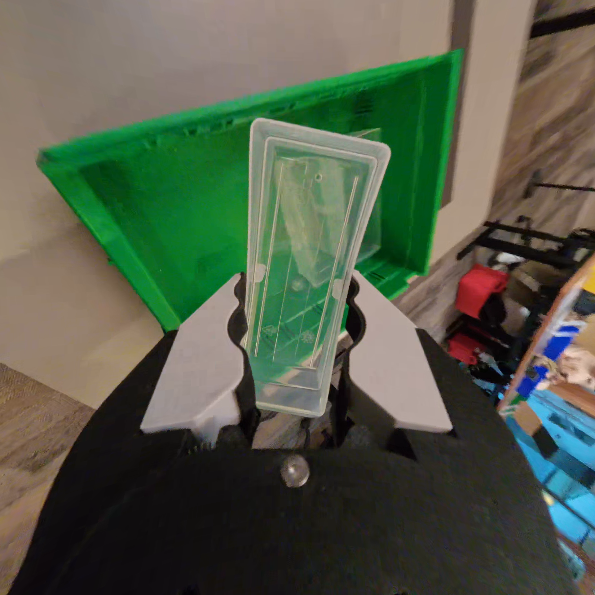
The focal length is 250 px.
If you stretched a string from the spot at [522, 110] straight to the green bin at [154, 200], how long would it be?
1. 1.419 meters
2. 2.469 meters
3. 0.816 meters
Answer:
2
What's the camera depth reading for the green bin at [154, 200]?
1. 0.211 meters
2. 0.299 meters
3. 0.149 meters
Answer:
1
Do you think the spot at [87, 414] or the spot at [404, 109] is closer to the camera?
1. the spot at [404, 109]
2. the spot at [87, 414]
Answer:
1
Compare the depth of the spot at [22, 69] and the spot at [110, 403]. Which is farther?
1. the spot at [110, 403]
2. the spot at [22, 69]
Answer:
2
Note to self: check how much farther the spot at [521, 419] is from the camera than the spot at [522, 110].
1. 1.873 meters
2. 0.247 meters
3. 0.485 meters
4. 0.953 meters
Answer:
4
